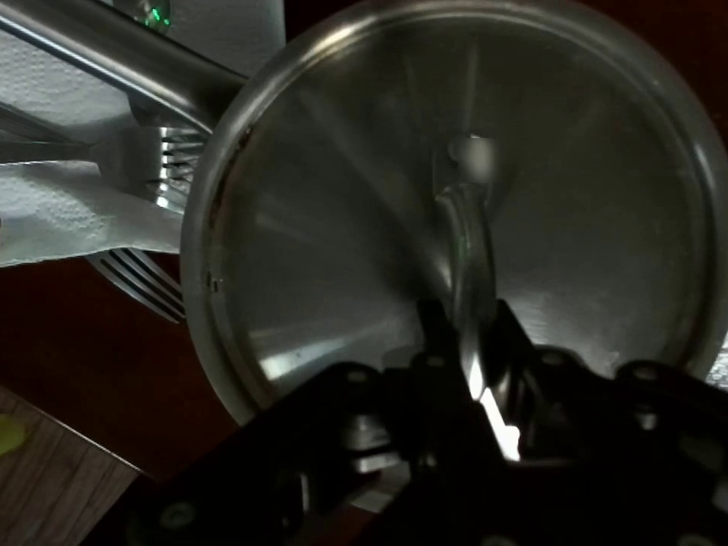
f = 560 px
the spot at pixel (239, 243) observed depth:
0.189 m
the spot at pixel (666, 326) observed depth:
0.188 m
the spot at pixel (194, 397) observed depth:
0.298 m
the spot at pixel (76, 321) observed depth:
0.296 m
